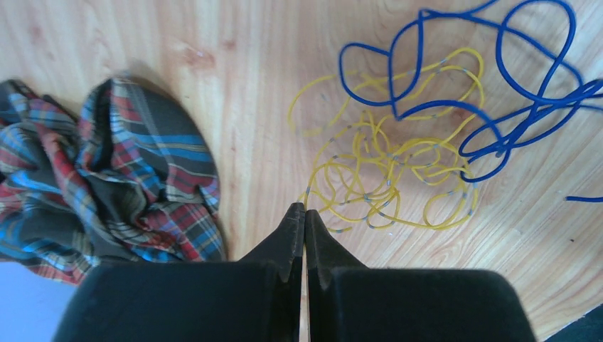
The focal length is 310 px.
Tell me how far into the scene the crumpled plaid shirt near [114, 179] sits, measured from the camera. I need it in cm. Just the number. 25.2
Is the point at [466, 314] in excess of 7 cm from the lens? no
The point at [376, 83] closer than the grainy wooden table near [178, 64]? yes
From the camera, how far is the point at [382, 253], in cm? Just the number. 22.5
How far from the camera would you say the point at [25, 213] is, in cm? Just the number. 28.2
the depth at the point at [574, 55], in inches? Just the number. 4.9
